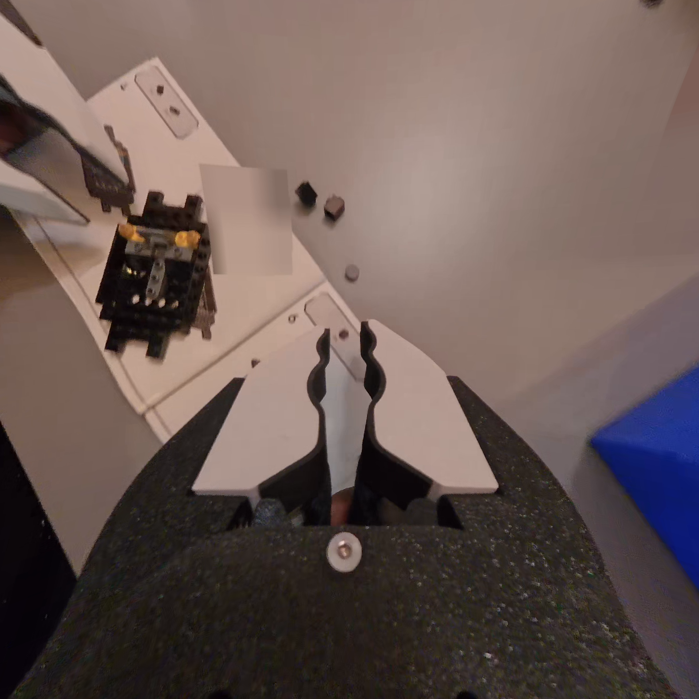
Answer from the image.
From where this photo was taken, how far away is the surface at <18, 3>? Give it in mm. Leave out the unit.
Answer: 195
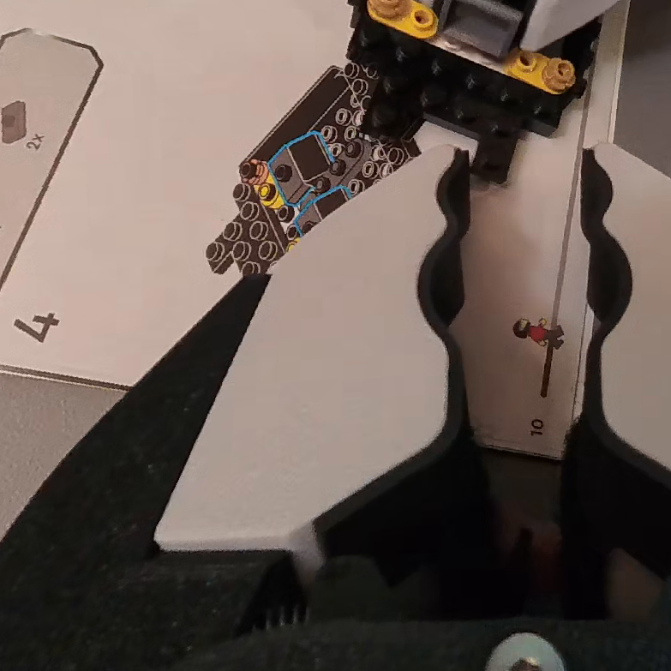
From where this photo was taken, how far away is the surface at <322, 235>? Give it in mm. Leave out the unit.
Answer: 105
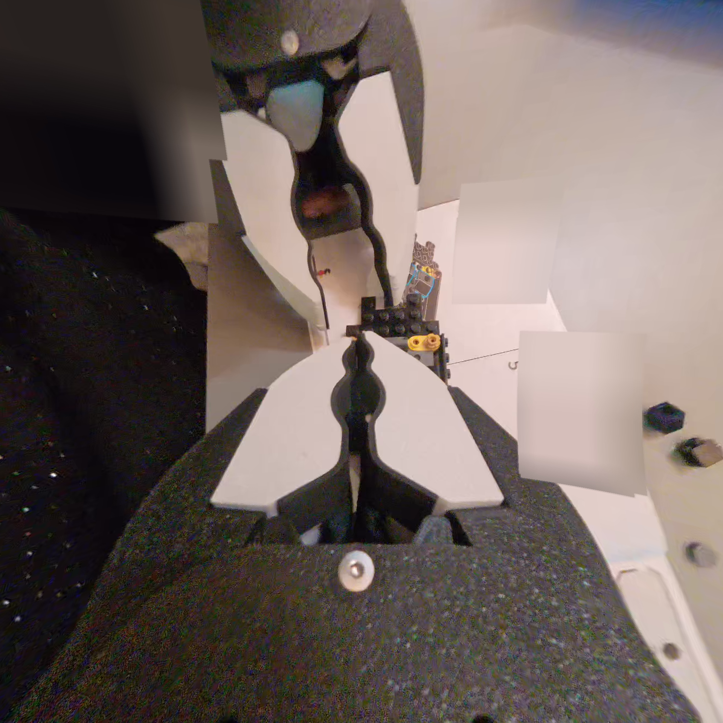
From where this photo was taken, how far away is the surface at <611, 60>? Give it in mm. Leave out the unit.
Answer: 186
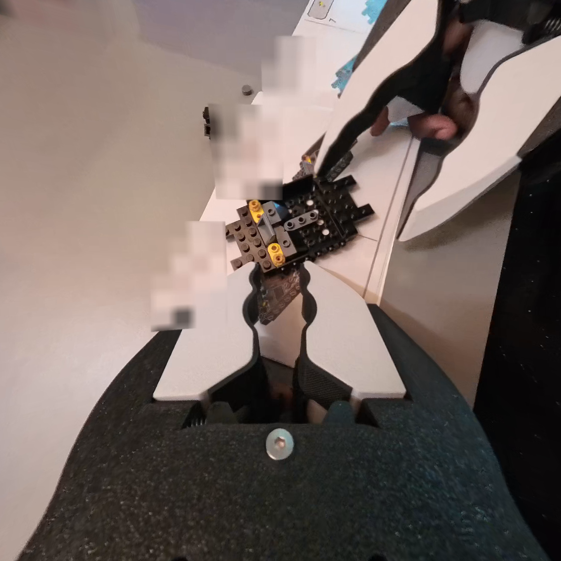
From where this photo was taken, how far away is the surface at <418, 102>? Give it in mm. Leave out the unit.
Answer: 144
